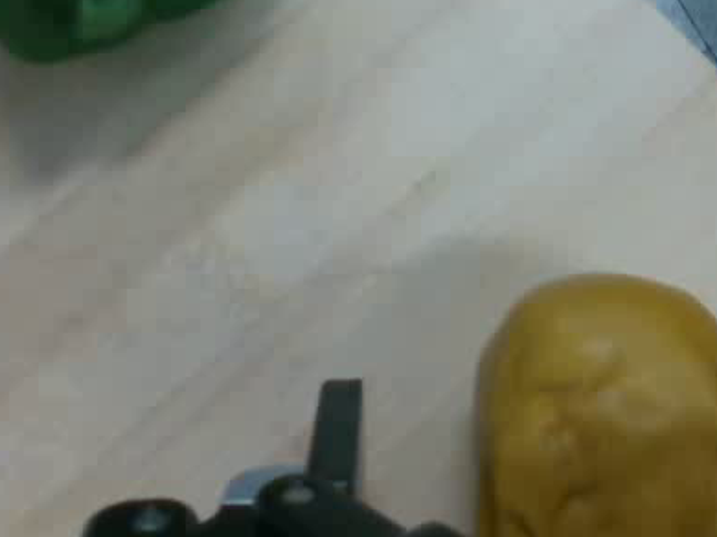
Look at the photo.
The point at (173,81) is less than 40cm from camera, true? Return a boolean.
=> True
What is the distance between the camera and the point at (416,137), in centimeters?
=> 24.3cm.
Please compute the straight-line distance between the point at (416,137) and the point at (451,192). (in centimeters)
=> 1.5cm.
